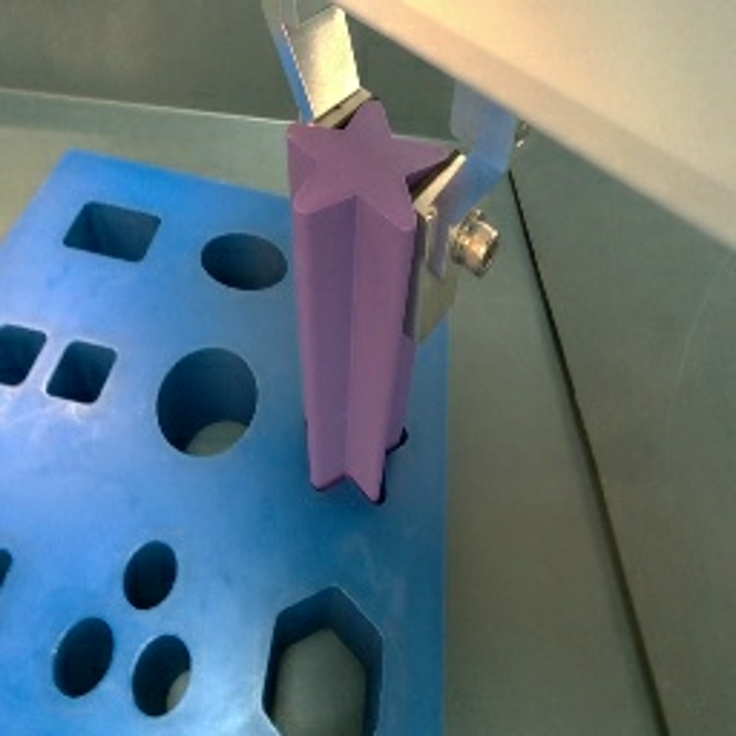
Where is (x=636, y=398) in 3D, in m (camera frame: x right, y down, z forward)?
(0.160, 0.013, 0.257)

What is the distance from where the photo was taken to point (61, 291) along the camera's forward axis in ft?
0.714

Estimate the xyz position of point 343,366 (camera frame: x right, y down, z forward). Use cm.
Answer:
(-0.5, 0.0, 14.3)

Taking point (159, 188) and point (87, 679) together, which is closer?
point (87, 679)

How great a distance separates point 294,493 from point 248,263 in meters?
0.120

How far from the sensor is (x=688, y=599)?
0.694ft

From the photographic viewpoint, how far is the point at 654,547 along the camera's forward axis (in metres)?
0.228

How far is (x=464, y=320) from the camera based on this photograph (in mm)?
313

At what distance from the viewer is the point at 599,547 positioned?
0.813ft

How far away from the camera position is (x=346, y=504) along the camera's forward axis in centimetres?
18.1

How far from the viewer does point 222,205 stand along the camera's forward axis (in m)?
0.259

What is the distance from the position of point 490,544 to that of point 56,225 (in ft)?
0.869

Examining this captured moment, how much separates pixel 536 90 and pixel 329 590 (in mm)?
142

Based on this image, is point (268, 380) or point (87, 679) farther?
point (268, 380)

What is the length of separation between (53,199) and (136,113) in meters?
0.162

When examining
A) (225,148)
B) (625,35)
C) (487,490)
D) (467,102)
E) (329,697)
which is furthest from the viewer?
(225,148)

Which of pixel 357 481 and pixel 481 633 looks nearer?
pixel 357 481

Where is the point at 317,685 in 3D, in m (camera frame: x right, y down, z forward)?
(-0.018, 0.101, 0.189)

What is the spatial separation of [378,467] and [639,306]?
20.4 centimetres

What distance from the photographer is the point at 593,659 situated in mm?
220

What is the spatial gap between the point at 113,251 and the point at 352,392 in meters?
0.193

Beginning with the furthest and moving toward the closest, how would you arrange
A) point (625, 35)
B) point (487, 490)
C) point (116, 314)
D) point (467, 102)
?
point (487, 490) → point (116, 314) → point (467, 102) → point (625, 35)

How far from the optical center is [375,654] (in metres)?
0.168
